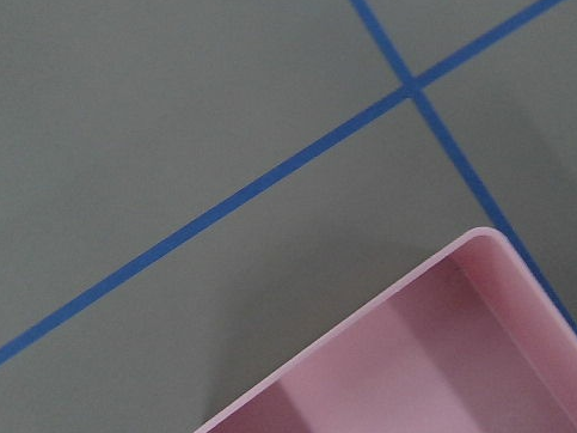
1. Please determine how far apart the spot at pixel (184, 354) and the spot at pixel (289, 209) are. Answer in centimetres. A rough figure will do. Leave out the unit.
13
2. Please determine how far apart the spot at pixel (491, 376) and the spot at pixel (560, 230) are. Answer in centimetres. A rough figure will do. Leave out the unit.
11
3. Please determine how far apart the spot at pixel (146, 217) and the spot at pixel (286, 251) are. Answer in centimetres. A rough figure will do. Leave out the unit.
10
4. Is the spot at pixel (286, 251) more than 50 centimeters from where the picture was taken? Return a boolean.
False
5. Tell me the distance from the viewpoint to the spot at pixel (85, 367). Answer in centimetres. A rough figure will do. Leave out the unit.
40
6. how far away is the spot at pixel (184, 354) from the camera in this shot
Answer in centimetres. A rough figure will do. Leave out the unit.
40
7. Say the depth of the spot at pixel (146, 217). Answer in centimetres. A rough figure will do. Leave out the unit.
41
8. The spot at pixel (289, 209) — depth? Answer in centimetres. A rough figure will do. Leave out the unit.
40
